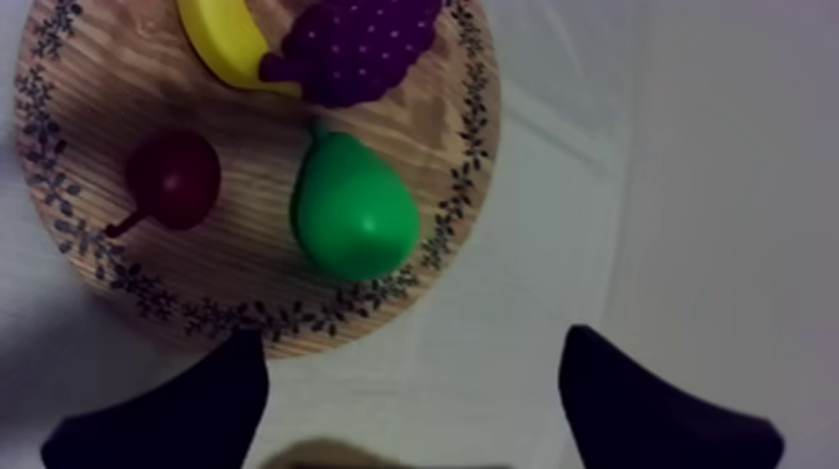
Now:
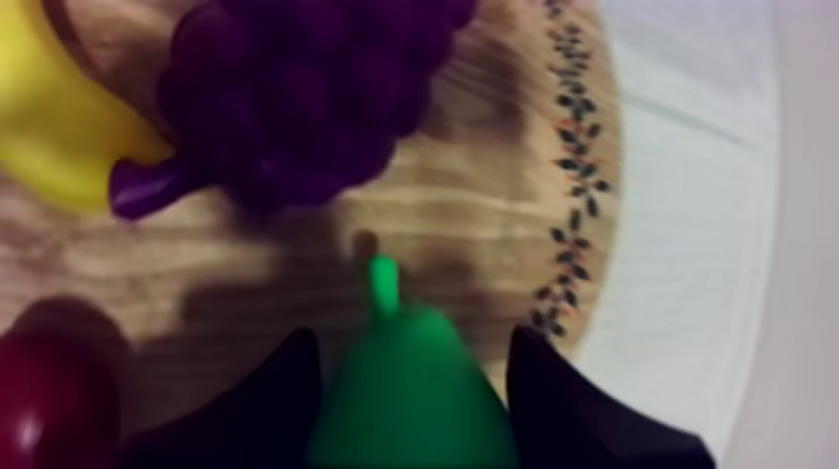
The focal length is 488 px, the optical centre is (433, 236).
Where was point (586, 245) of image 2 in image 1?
[470, 184]
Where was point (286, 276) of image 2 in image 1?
[311, 154]
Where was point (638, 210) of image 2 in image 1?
[507, 179]
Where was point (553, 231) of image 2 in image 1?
[453, 171]
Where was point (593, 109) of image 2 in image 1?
[484, 110]
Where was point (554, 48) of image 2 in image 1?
[468, 73]
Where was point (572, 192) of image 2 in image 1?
[466, 152]
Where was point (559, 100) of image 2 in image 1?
[466, 101]
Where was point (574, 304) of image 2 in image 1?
[461, 218]
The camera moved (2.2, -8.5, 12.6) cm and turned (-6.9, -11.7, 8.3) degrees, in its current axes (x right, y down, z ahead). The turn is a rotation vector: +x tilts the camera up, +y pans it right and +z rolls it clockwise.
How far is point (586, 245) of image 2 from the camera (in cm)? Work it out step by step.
In image 1: (470, 184)
Lens distortion: small
Corrected for the turn = (470, 184) rotated by (6.9, 11.7, -8.3) degrees = (562, 108)
Shift in y = 108 − 245 = -137 px
Pixels from centre = 108 − 236 = -128 px
Depth = (focal length × move down − pixels from centre × move ahead) ÷ shift = (488 × (-8.5) − (-128) × 12.6) ÷ (-137) = (-4148 − (-1612.8)) ÷ (-137) = -2535.2 ÷ (-137) = 18.5 cm
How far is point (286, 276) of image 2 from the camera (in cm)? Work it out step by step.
In image 1: (311, 154)
Lens distortion: small
Corrected for the turn = (311, 154) rotated by (6.9, 11.7, -8.3) degrees = (396, 107)
Shift in y = 107 − 276 = -169 px
Pixels from centre = 107 − 236 = -129 px
Depth = (focal length × move down − pixels from centre × move ahead) ÷ shift = (488 × (-8.5) − (-129) × 12.6) ÷ (-169) = (-4148 − (-1625.4)) ÷ (-169) = -2522.6 ÷ (-169) = 14.9 cm
